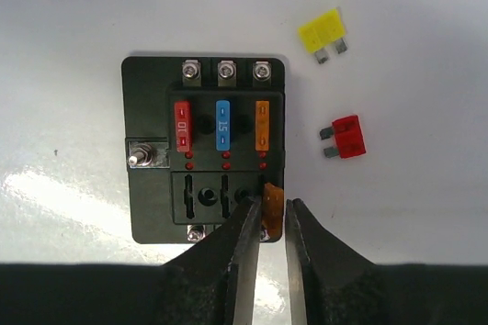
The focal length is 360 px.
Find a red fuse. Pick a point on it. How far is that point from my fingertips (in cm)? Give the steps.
Where the fingertips would meet: pixel (265, 205), depth ~ 14.9 cm
Red fuse: pixel (345, 129), depth ~ 17.0 cm
Ahead = object depth - fingertip depth = 17.0 - 14.9 = 2.1 cm
Right of the fingertips ~ 3.7 cm
Down from the fingertips ~ -3.3 cm
Total distance = sqrt(ahead**2 + right**2 + down**2) = sqrt(2.1**2 + 3.7**2 + (-3.3)**2) = 5.4 cm
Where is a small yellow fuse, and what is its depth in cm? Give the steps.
Position in the image: (324, 30)
Edge pixels: (305, 47), (343, 27)
Span in pixels = sqrt((343 - 305)**2 + (47 - 27)**2) = 43 px
True span ~ 1.9 cm
Distance from the camera = focal length * true span / span in pixels = 360 * 1.9 / 43 = 15.9 cm
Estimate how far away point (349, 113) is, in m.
0.171
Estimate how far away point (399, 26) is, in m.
0.164
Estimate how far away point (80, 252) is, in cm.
17.4
